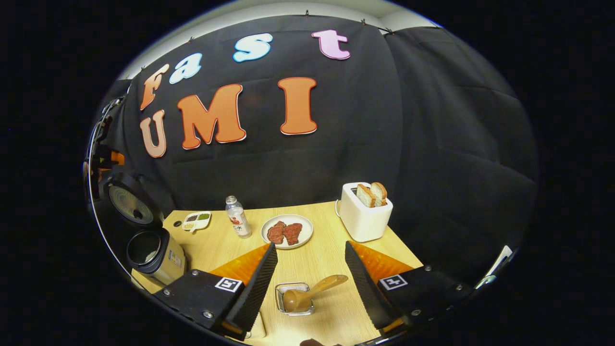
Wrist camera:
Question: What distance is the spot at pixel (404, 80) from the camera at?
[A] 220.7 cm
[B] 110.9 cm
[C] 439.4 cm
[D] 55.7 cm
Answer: [D]

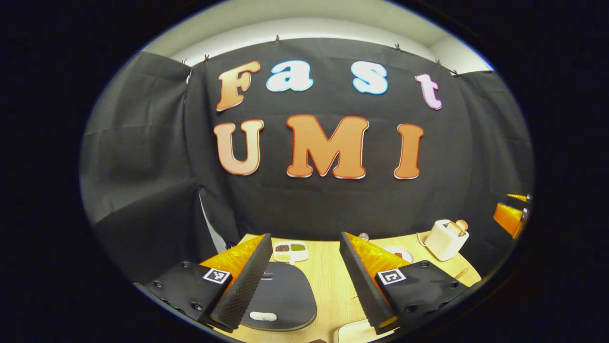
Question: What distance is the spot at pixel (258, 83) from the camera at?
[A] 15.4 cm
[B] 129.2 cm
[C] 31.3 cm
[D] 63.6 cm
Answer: [D]

